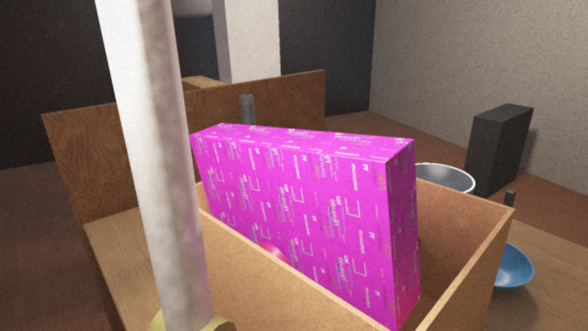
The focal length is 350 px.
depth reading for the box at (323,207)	368 mm
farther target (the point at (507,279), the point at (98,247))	The point at (98,247)
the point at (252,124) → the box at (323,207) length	472 mm
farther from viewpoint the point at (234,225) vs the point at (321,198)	The point at (234,225)
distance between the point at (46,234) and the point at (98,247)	2090 mm
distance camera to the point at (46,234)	2420 mm
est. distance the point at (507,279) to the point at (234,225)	526 mm
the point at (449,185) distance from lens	918 mm
